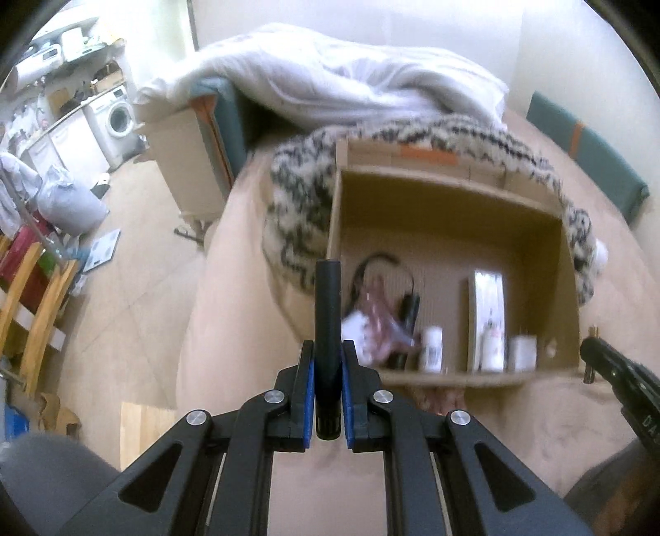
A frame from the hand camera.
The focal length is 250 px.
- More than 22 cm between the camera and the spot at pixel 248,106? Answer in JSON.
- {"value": true}
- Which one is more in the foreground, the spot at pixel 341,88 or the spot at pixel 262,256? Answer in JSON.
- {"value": "spot at pixel 262,256"}
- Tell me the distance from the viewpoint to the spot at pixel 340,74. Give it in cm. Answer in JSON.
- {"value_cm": 60.2}
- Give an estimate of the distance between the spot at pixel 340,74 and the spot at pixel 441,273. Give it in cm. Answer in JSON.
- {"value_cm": 70.7}
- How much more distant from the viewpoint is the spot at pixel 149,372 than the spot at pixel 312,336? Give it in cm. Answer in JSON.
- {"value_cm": 41.2}
